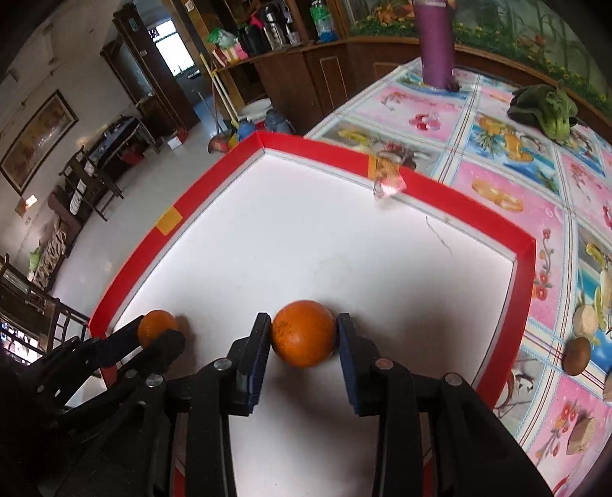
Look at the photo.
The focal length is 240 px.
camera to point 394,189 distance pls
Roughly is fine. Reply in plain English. Looking through the camera, point 394,189 is about 14 cm away.
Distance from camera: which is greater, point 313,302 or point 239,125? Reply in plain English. In terms of distance to the camera, between point 313,302 and point 239,125 the larger belongs to point 239,125.
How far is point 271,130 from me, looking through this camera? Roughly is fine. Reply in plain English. Point 271,130 has a depth from the camera of 131 cm.
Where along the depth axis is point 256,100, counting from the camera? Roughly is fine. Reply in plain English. Point 256,100 appears at a camera distance of 157 cm.
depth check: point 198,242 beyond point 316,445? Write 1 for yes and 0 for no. 1
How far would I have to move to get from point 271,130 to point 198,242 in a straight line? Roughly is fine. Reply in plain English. The actual distance between point 271,130 and point 198,242 is close to 138 cm.
